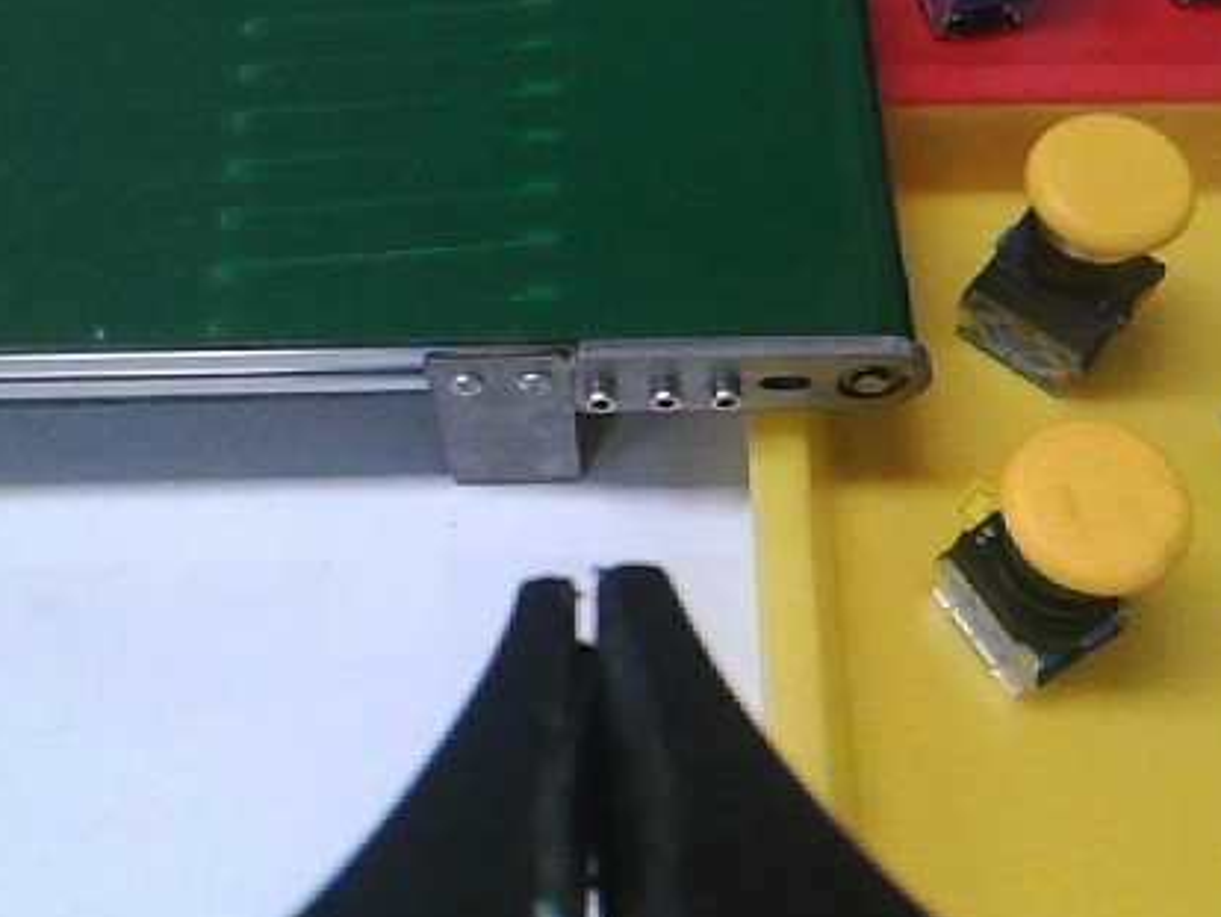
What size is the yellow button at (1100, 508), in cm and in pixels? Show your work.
Actual span ~ 3.7 cm
Edges: (1004, 508), (1190, 508)
Apparent span = 1190 - 1004 = 186 px
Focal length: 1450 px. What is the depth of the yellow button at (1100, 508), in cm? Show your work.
Distance = focal length * actual span / apparent span = 1450 * 3.7 / 186 = 28.8 cm
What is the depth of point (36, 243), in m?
0.34
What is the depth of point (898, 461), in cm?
38.5
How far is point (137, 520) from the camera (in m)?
0.38
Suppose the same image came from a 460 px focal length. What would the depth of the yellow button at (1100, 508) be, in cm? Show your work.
Distance = focal length * actual span / apparent span = 460 * 3.7 / 186 = 9.2 cm
